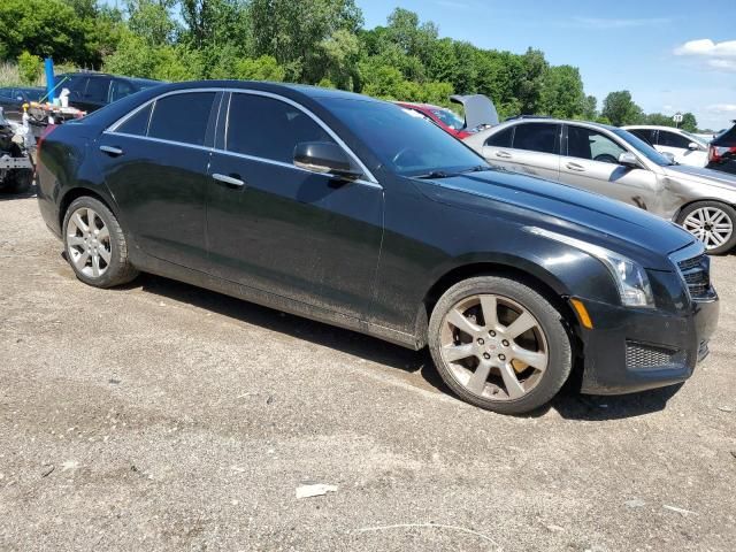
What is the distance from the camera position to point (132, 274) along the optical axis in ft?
16.8

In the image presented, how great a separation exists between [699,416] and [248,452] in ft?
8.55

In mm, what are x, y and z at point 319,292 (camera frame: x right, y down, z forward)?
(-303, 103, 3996)

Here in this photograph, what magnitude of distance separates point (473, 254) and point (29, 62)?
113ft

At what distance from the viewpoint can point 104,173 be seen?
486 centimetres

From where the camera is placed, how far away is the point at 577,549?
8.21 feet

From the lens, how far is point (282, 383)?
376 cm

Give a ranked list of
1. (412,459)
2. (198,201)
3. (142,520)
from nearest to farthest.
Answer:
(142,520)
(412,459)
(198,201)

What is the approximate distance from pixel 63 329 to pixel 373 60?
247 ft

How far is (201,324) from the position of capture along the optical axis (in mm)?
4625

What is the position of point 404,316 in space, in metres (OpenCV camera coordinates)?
(0.21, 0.24, 3.75)

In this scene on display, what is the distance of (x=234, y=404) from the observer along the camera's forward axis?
137 inches

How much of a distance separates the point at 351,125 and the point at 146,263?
194 cm

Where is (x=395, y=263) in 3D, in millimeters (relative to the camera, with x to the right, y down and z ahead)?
(155, -69, 3695)

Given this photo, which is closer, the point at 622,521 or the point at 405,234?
the point at 622,521

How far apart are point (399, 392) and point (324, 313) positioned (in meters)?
0.69

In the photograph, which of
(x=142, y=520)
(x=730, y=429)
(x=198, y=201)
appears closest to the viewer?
(x=142, y=520)

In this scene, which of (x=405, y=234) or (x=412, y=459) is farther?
(x=405, y=234)

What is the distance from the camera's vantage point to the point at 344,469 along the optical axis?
9.64ft

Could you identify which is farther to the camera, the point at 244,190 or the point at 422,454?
the point at 244,190

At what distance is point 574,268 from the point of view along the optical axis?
10.8 ft

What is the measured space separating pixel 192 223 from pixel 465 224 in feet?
6.47

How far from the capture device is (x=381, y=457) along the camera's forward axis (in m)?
3.07
